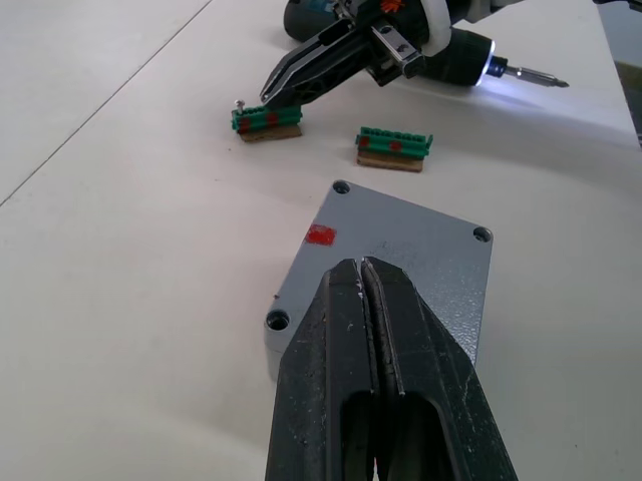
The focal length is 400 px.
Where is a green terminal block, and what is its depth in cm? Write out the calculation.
Pixel: (375, 140)
Edges: (356, 139), (430, 148)
Size in the image = √((430 − 356)² + (148 − 139)²) = 75 px
True size ≈ 4.7 cm
Depth = focal length × true size ÷ size in the image = 400 × 4.7 ÷ 75 = 25.1 cm
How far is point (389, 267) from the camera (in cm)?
8.6
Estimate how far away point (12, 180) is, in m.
0.218
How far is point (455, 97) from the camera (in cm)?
30.5
